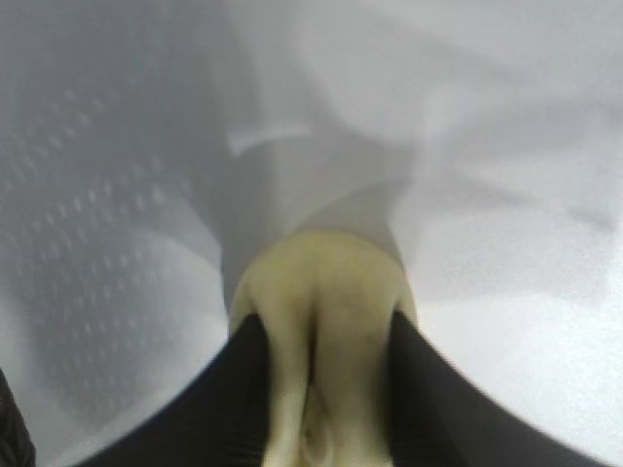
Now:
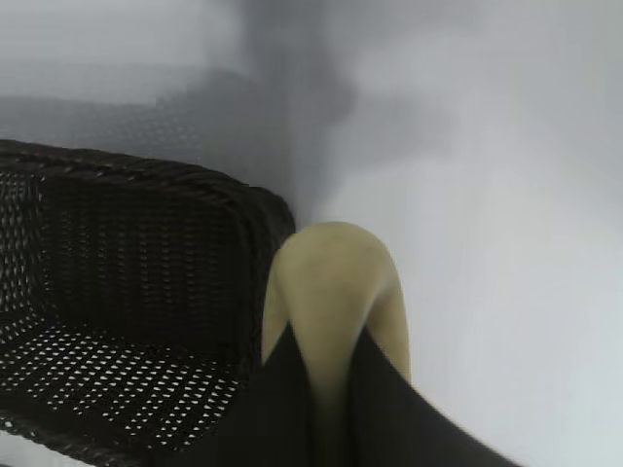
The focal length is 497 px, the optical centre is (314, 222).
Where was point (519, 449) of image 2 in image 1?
out of view
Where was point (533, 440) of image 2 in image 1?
out of view
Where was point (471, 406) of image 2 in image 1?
out of view
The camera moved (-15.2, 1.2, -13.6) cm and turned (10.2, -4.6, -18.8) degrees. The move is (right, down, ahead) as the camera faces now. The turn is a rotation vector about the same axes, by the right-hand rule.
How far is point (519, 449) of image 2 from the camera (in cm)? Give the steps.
Same point in image 1: out of view, so can't triangulate
Estimated depth ~ 28.6 cm
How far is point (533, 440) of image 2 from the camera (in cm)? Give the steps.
Same point in image 1: out of view, so can't triangulate
Estimated depth ~ 28.3 cm
